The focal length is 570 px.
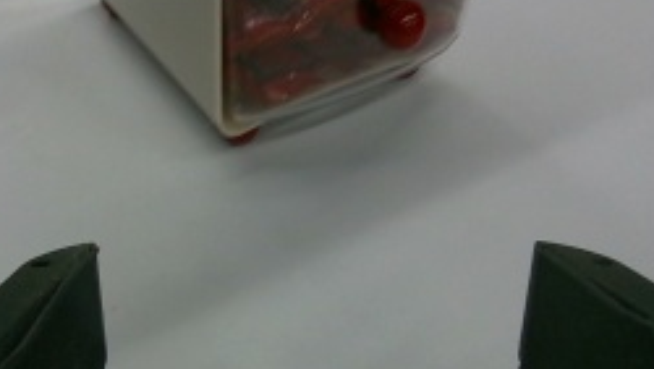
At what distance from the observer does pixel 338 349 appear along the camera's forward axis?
178mm

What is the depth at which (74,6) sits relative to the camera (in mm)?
309

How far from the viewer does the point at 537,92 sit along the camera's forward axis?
0.288 m

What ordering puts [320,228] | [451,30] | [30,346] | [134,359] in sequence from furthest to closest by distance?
1. [451,30]
2. [320,228]
3. [134,359]
4. [30,346]

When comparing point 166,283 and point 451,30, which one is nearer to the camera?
point 166,283

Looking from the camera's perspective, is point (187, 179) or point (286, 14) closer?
point (286, 14)

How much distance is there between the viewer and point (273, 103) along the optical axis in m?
0.222

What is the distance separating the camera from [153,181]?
0.723 feet

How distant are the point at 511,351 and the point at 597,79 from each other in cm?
17.3

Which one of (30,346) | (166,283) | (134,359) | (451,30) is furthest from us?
(451,30)

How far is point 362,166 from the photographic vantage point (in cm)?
23.9

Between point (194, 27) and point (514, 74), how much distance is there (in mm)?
170

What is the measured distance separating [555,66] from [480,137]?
7.8cm

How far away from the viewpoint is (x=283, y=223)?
212mm

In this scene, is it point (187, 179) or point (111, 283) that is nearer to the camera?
point (111, 283)

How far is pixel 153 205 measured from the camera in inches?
8.36

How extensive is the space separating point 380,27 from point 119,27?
0.516 feet

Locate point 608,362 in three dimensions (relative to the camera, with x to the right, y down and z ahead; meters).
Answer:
(0.038, 0.024, 0.079)

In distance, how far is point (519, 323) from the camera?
0.193 m

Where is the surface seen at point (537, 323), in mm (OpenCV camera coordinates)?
(33, 22, 93)

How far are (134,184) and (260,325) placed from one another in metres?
0.081

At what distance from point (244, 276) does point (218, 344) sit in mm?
28

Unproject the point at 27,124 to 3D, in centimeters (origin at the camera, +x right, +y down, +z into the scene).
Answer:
(-13.1, -2.6, 23.8)
